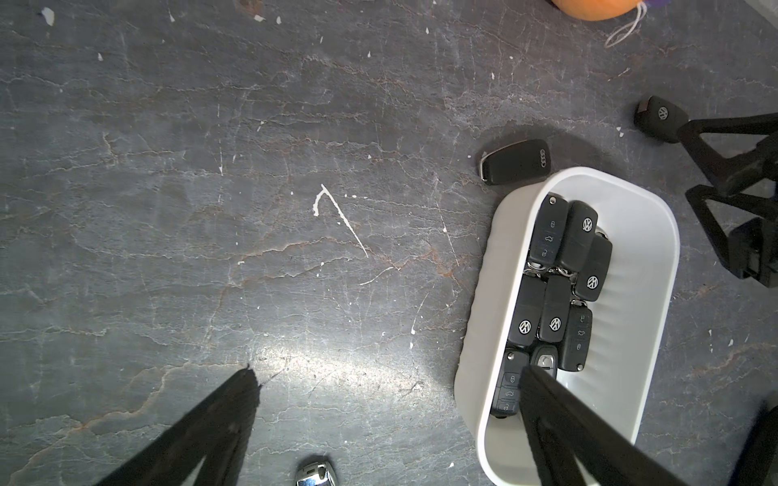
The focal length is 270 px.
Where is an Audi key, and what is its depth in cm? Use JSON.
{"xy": [515, 163], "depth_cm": 24.9}
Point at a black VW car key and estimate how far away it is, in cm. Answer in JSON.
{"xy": [661, 118], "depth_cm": 29.0}
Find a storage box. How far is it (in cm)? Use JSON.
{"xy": [485, 314], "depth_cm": 23.0}
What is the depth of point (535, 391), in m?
0.086
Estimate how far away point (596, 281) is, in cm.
27.7
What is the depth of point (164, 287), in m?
0.206
